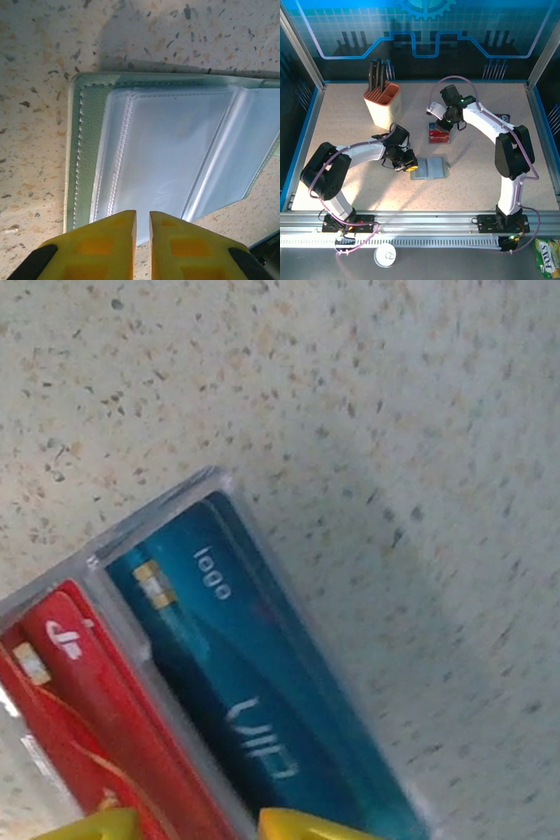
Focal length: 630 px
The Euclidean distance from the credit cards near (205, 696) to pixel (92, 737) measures 4 cm.
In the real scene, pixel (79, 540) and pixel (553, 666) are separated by 15 cm, point to point.
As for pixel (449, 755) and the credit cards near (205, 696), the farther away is pixel (449, 755).
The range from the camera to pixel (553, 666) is 21 cm.
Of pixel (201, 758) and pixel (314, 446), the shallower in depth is pixel (201, 758).
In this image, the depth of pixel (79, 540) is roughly 18 cm.
